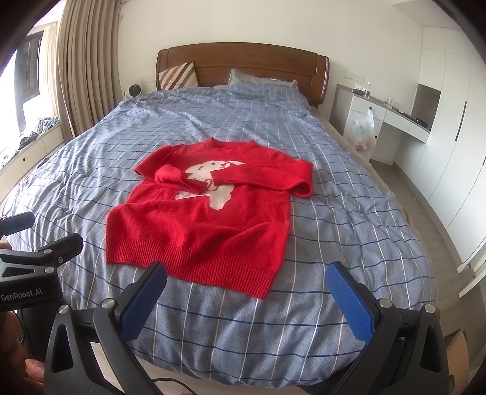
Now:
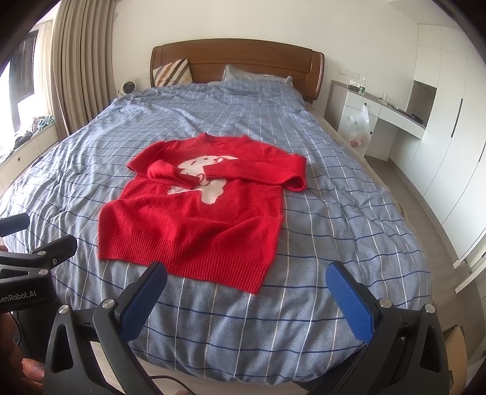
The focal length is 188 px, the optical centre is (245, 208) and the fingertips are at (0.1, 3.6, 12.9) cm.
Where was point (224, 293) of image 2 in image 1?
[231, 298]
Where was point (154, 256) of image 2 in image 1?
[162, 261]
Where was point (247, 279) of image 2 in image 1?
[255, 284]
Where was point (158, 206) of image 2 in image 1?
[166, 211]
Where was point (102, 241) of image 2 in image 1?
[109, 245]
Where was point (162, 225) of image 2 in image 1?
[170, 230]
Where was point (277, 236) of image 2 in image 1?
[285, 242]
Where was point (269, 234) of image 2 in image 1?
[277, 240]
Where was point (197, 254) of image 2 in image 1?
[205, 259]
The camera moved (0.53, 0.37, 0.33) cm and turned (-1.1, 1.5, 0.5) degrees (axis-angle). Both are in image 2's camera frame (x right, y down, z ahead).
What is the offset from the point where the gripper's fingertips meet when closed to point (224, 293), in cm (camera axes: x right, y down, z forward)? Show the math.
Same point in image 1: (231, 298)
Lens distortion: small
Without the rotation = (231, 298) rotated by (1.1, -1.5, -0.5) degrees = (227, 294)
Shift in x = 227 - 224 = 3 px, too small to triangulate
Depth by eye ≈ 23.4 cm
Right of the camera ≈ -2.9 cm
Down from the camera ≈ 11.4 cm
From the fingertips = (right, down, depth) - fingertips = (-2.9, 11.4, 23.4) - (0.1, 3.6, 12.9) = (-3.0, 7.8, 10.5) cm
Between the fingers? no
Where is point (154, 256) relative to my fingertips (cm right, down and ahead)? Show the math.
Same point in image 1: (162, 261)
Lens distortion: too large to triangulate
Depth by eye ≈ 24.1 cm
Right of the camera ≈ -13.1 cm
Down from the camera ≈ 6.9 cm
From the fingertips = (right, down, depth) - fingertips = (-13.1, 6.9, 24.1) - (0.1, 3.6, 12.9) = (-13.2, 3.3, 11.2) cm
Between the fingers? no
